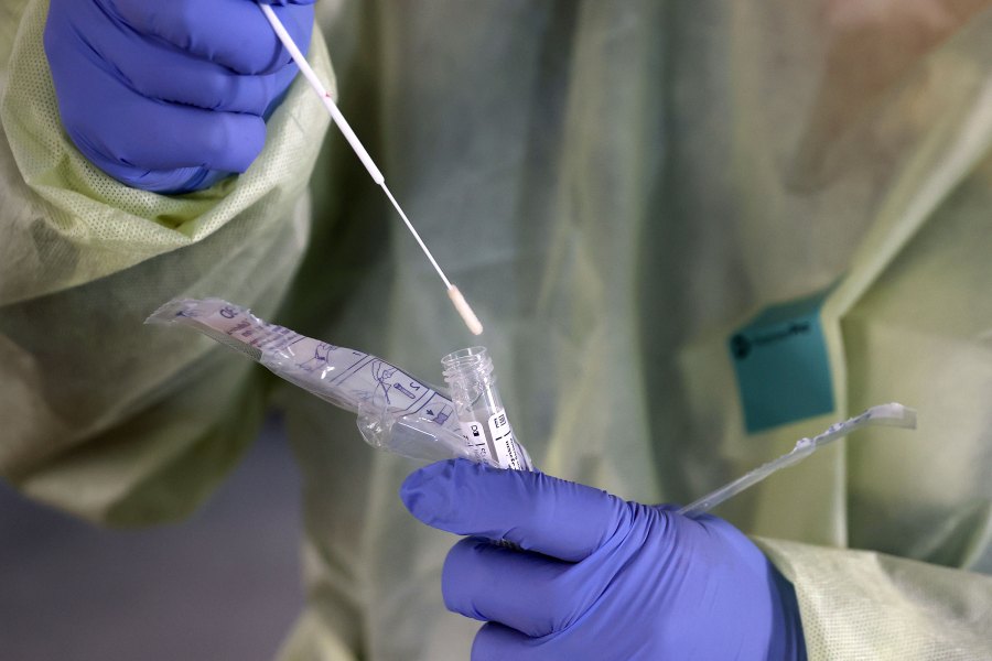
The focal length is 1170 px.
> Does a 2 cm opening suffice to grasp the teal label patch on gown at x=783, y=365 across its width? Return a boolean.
False
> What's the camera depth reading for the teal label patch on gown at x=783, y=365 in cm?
It's about 42.3 cm away.
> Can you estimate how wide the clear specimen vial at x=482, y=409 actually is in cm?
Close to 1.4 cm.
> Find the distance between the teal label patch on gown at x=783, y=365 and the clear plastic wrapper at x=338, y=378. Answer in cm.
Estimated: 16.8 cm.
